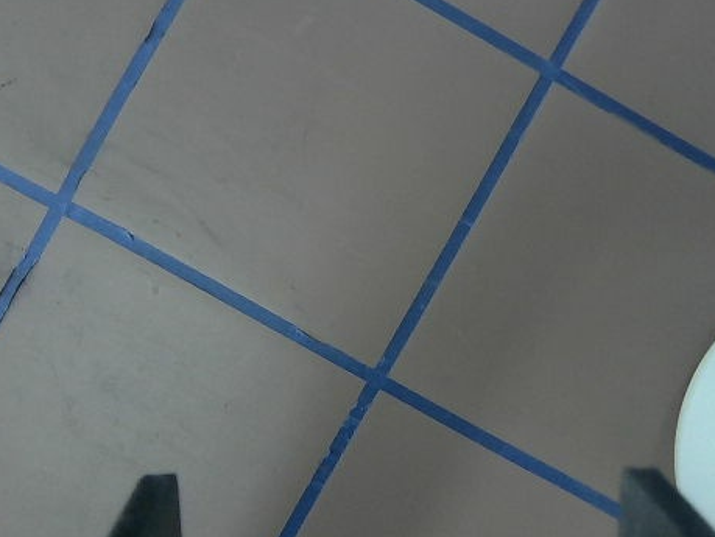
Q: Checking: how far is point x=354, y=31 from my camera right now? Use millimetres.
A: 472 mm
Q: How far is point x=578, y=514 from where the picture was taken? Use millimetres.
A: 503 mm
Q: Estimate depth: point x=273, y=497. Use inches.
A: 19.4 in
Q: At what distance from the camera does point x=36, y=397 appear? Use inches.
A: 18.9 in
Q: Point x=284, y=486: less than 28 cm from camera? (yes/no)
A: no
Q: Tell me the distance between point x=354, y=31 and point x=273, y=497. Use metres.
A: 0.316 m
